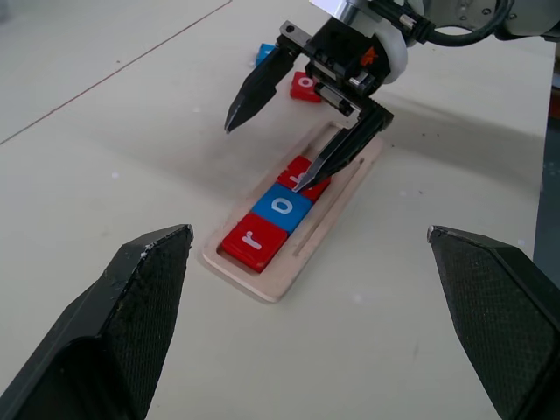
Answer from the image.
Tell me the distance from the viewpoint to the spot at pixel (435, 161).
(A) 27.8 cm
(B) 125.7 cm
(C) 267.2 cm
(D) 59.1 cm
(A)
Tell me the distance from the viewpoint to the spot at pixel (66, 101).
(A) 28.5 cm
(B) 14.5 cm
(A)
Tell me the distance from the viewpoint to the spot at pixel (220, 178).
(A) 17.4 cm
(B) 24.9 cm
(B)
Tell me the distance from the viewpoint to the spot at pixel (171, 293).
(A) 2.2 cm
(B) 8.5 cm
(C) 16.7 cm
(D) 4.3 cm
(B)
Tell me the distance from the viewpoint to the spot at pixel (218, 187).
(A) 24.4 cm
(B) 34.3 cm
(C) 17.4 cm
(A)
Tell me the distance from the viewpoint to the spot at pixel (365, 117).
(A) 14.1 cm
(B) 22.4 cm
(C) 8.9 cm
(B)
